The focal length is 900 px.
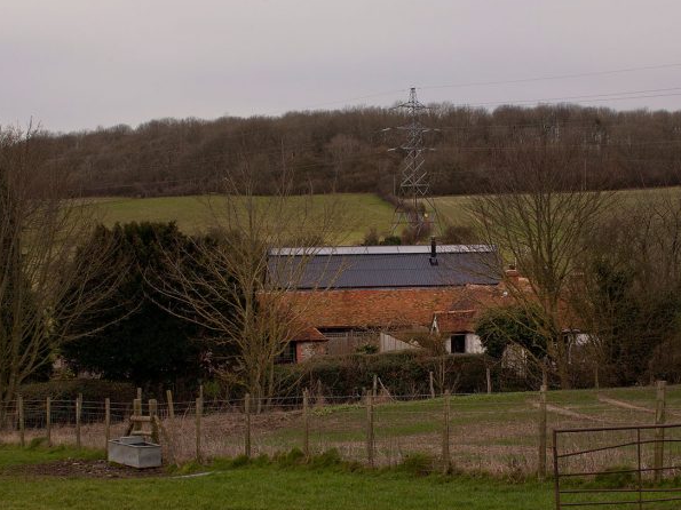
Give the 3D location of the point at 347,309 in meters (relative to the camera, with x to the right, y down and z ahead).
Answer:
(0.37, 2.92, 47.90)

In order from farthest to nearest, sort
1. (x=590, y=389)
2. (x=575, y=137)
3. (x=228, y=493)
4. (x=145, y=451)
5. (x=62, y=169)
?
(x=575, y=137)
(x=62, y=169)
(x=590, y=389)
(x=145, y=451)
(x=228, y=493)

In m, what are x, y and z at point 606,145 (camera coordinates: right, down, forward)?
(14.27, -5.87, 47.97)

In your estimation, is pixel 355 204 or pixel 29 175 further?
pixel 355 204

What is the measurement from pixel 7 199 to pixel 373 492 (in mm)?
22994

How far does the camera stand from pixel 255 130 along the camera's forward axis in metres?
77.5

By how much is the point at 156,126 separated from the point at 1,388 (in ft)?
162

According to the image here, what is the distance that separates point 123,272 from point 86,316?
2.37 meters

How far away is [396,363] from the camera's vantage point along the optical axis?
35634 mm

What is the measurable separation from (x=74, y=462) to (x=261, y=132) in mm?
59476

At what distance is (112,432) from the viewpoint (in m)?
23.8

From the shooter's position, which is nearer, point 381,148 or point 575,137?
point 575,137

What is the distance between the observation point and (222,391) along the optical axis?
35851 mm

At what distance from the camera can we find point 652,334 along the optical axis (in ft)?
105

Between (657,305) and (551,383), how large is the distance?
5811 millimetres

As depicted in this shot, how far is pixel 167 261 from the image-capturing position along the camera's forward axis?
35271 millimetres

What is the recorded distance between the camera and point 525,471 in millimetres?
13629

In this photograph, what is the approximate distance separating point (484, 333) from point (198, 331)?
1178 centimetres

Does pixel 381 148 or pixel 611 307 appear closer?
pixel 611 307

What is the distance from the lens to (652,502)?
11258 millimetres

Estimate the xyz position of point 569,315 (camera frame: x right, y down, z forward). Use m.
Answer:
(9.17, 2.40, 35.54)

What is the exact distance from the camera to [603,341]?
32.8 meters

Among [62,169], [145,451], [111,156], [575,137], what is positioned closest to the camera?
[145,451]
